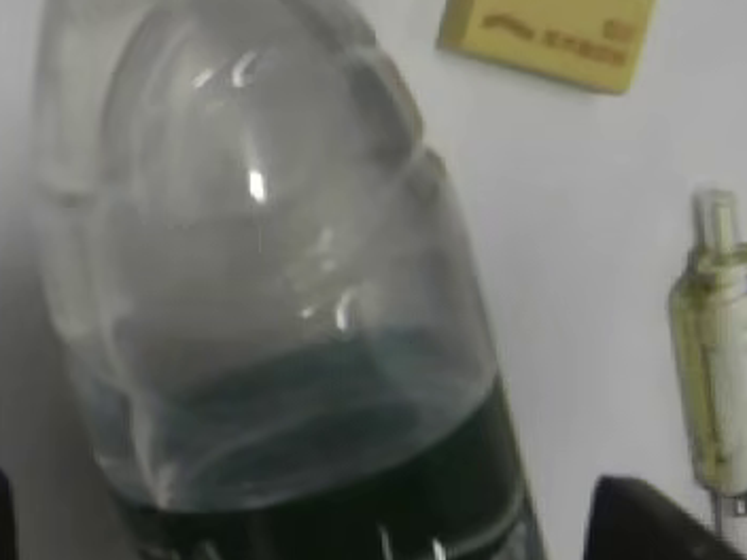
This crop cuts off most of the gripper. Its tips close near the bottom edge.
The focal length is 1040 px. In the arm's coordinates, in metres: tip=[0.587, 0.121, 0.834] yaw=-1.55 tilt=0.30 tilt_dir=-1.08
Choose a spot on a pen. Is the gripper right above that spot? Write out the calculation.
Pen: at (724, 376)
Spot straight below the gripper: (288, 536)
Gap right in the picture ~ 0.095 m
Gap up in the picture ~ -0.004 m
Picture right, in the arm's axes = (cos(yaw), sin(yaw)) = (cos(-1.55), sin(-1.55)) = (0.021, -1.000)
Picture up, in the arm's axes = (-sin(yaw), cos(yaw)) = (1.000, 0.021)
Move = gap right * picture right + gap up * picture up = 0.095 * (0.021, -1.000) + (-0.004) * (1.000, 0.021) = (-0.002, -0.095) m
Goal = tip + move = (0.587, 0.121) + (-0.002, -0.095) = (0.585, 0.026) m
Distance to move = sqrt((-0.002)**2 + (-0.095)**2) = 0.095 m
Lined up (within 0.02 m)? 0.095 >= 0.02, so no
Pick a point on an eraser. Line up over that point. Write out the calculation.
Eraser: at (548, 7)
Spot straight below the gripper: (288, 536)
Gap right in the picture ~ 0.053 m
Gap up in the picture ~ 0.061 m
Picture right, in the arm's axes = (cos(yaw), sin(yaw)) = (cos(-1.55), sin(-1.55)) = (0.021, -1.000)
Picture up, in the arm's axes = (-sin(yaw), cos(yaw)) = (1.000, 0.021)
Move = gap right * picture right + gap up * picture up = 0.053 * (0.021, -1.000) + 0.061 * (1.000, 0.021) = (0.062, -0.052) m
Goal = tip + move = (0.587, 0.121) + (0.062, -0.052) = (0.649, 0.069) m
Distance to move = sqrt(0.062**2 + (-0.052)**2) = 0.081 m
Already lined up (within 0.02 m)? 0.081 >= 0.02, so no
